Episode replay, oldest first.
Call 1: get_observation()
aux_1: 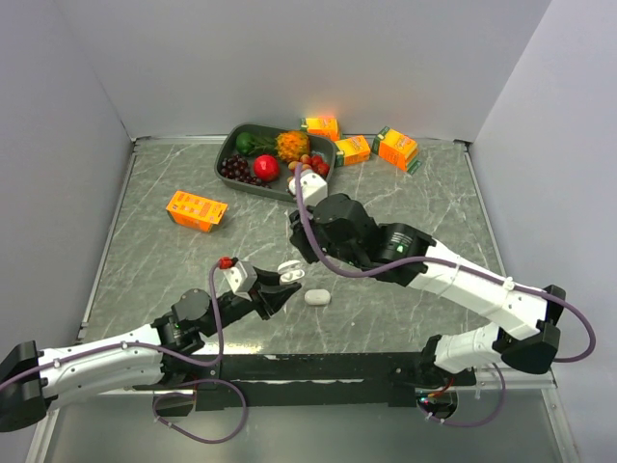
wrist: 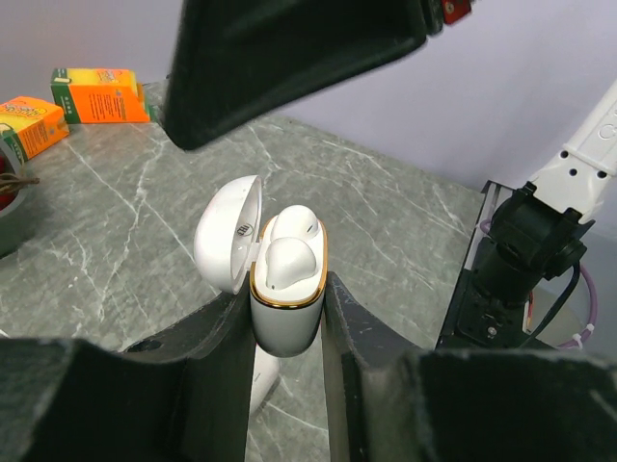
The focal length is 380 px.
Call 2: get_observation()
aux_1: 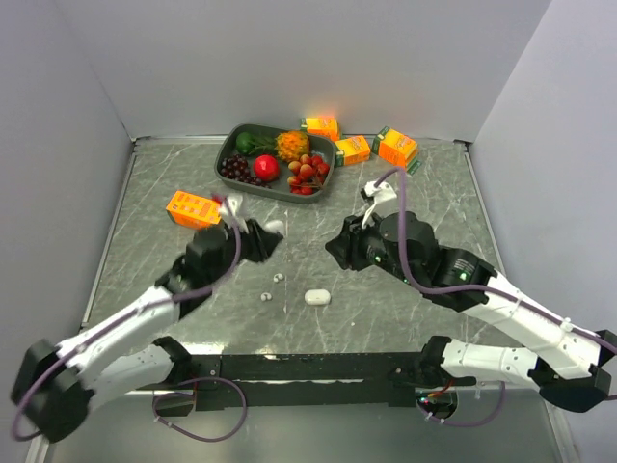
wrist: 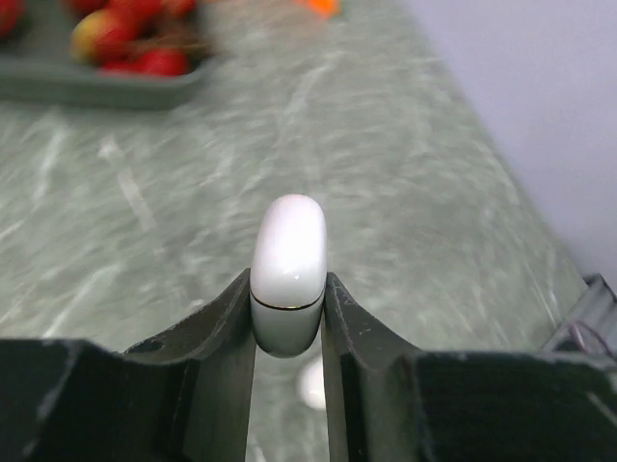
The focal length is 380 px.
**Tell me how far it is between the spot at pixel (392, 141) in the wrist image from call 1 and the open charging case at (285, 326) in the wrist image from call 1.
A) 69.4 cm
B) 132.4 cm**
A)

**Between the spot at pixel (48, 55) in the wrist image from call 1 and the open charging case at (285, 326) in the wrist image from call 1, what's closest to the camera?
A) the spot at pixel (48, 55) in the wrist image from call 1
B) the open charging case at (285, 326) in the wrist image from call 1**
B)

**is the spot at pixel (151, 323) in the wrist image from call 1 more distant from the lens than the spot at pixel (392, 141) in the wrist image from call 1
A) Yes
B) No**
B)

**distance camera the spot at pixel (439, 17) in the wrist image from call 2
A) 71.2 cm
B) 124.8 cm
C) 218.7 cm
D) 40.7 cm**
A)

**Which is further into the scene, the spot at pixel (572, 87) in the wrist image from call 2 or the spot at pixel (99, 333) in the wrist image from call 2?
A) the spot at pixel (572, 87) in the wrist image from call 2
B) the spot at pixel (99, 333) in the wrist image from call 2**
A)

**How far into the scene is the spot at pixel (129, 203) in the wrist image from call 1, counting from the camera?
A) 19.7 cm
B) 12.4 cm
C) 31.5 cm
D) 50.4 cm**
D)

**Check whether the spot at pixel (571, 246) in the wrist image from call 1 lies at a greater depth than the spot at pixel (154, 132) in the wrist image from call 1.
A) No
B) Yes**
A)

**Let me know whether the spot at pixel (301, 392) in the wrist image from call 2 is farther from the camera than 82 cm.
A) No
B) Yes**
A)

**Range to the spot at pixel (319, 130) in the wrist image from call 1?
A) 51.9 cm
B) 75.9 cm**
B)

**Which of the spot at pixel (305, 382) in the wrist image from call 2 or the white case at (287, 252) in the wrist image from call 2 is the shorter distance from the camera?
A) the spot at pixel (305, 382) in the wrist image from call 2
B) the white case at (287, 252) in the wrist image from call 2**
B)

